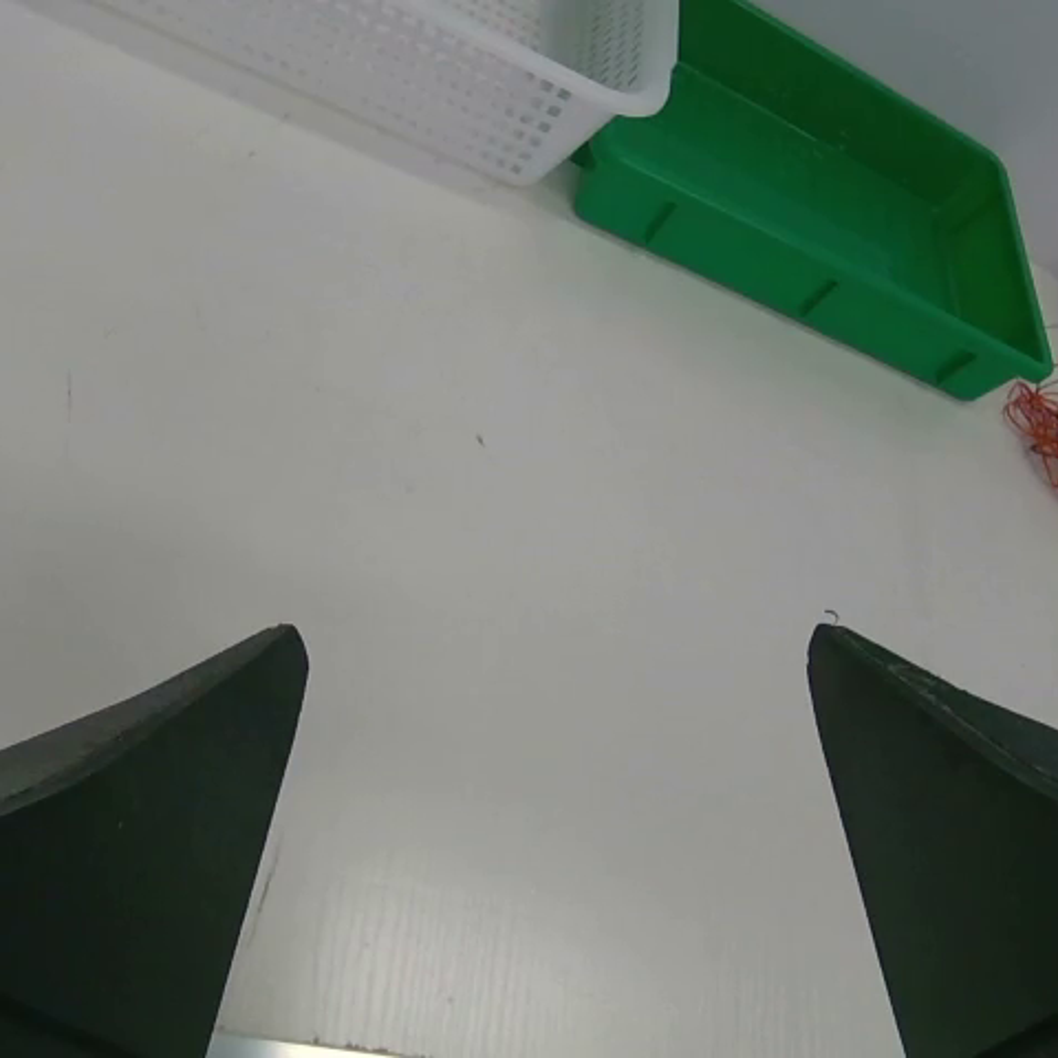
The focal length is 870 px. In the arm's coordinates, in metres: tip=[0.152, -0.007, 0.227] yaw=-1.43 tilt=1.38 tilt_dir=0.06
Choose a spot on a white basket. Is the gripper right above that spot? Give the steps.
White basket: at (501, 87)
Where the gripper would land: (318, 830)
Gap right in the image ≈ 0.032 m
Gap up in the image ≈ 0.362 m
Image right, in the arm's axes = (cos(yaw), sin(yaw)) = (cos(-1.43), sin(-1.43)) = (0.140, -0.990)
Image up, in the arm's axes = (-sin(yaw), cos(yaw)) = (0.990, 0.140)
Move = gap right × image right + gap up × image up = 0.032 × (0.140, -0.990) + 0.362 × (0.990, 0.140) = (0.363, 0.019) m
New position = tip + move = (0.152, -0.007) + (0.363, 0.019) = (0.515, 0.012) m
Length of the move = √(0.363² + 0.019²) = 0.363 m
Lined up (within 0.02 m)? 0.363 ≥ 0.02, so no
